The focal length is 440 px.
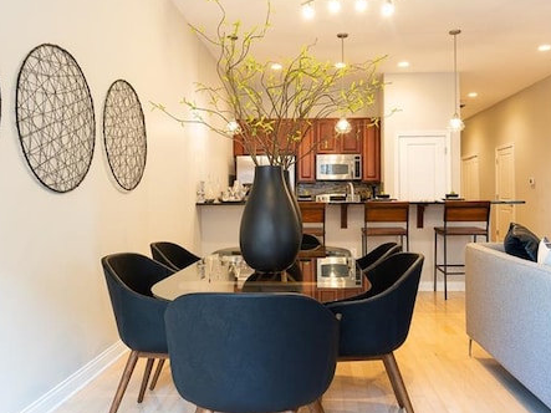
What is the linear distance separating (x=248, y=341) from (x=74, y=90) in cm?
198

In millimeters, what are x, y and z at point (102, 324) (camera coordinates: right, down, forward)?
(-1127, 767, 2872)

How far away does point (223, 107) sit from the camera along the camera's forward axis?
6.36m

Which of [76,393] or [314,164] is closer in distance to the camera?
[76,393]

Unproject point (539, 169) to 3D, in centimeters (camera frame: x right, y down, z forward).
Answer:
(413, -57, 689)

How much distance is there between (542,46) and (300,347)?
18.1 ft

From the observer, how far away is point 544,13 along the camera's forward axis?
14.1 feet

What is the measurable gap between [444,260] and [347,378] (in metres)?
2.60

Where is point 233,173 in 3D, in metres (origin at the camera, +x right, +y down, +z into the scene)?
(-0.67, -0.52, 7.01)

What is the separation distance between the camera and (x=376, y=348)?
187 centimetres

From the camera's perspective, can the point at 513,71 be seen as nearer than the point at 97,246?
No

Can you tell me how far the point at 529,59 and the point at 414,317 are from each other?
398 cm

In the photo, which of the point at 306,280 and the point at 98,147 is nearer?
the point at 306,280

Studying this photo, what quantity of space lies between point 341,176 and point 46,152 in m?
5.29

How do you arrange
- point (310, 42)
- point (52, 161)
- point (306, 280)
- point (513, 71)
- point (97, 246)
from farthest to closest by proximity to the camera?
point (513, 71) > point (310, 42) > point (97, 246) > point (52, 161) > point (306, 280)

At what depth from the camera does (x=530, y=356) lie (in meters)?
2.13

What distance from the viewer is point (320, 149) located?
23.4 ft

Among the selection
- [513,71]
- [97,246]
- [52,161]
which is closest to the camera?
[52,161]

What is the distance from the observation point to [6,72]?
2020 millimetres

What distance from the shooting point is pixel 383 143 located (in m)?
6.58

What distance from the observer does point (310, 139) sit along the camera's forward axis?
722cm

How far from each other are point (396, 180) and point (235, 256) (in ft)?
14.1

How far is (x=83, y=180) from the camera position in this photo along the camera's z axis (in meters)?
2.65
